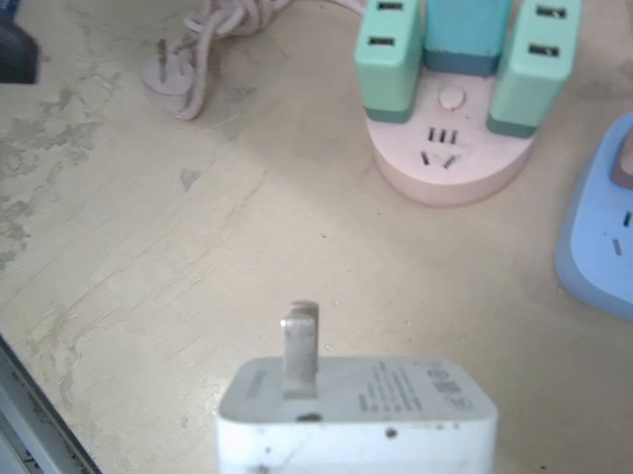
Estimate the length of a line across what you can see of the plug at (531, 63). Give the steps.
Physical size ≈ 2.8 cm
Edge pixels: (503, 56), (570, 73)
Size in pixels = √((570 - 503)² + (73 - 56)²) = 69 px
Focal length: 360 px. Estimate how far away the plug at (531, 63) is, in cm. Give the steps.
Distance = focal length × physical size / size in pixels = 360 × 2.8 / 69 = 14.6 cm
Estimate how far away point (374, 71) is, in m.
0.174
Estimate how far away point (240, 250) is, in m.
0.248
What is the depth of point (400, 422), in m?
0.064
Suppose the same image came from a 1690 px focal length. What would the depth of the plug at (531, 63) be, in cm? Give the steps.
Distance = focal length × physical size / size in pixels = 1690 × 2.8 / 69 = 68.6 cm
